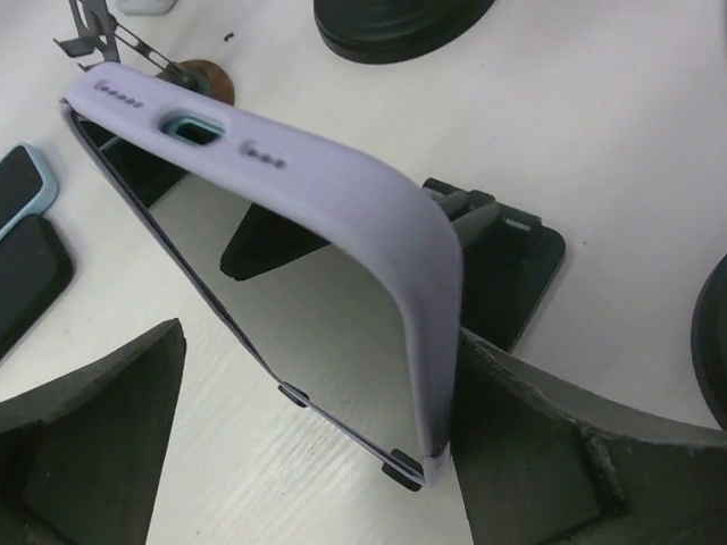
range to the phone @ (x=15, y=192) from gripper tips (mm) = 310
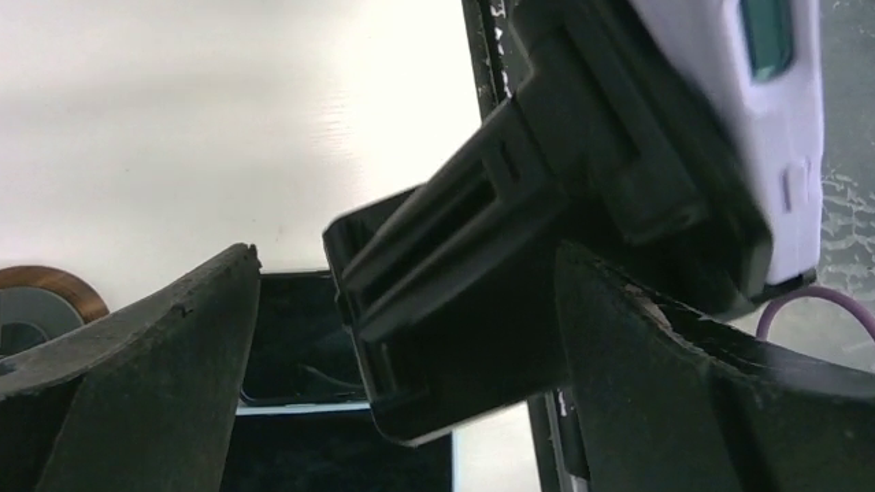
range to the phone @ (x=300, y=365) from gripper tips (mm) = 224
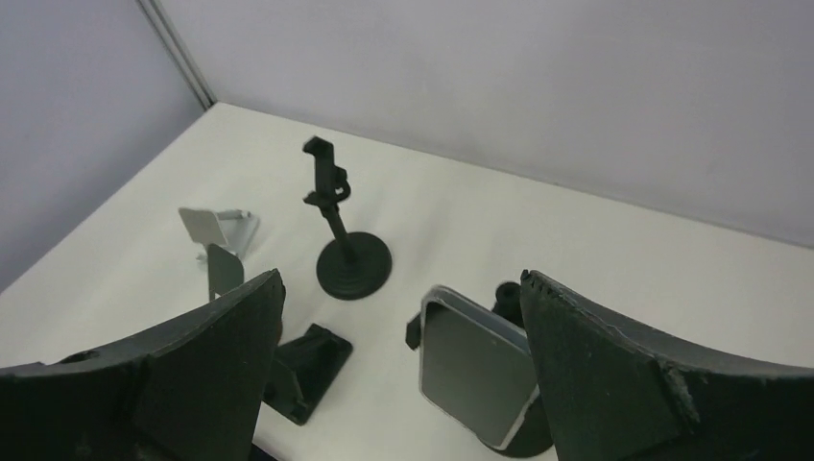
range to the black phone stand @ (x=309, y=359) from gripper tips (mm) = 384
